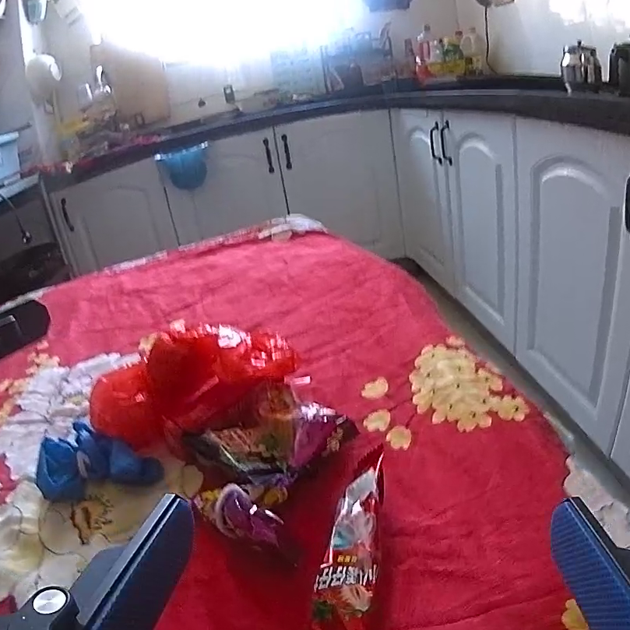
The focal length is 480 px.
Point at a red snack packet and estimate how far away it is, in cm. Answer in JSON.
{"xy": [350, 572], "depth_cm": 19.1}
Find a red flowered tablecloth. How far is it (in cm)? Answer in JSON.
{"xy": [439, 471], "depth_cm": 25.5}
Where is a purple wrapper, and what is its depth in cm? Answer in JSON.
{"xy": [252, 518], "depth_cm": 19.2}
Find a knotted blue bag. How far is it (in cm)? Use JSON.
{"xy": [89, 463], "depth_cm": 26.5}
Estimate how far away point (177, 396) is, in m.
0.29
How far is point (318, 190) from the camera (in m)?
1.62
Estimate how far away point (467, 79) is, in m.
1.12
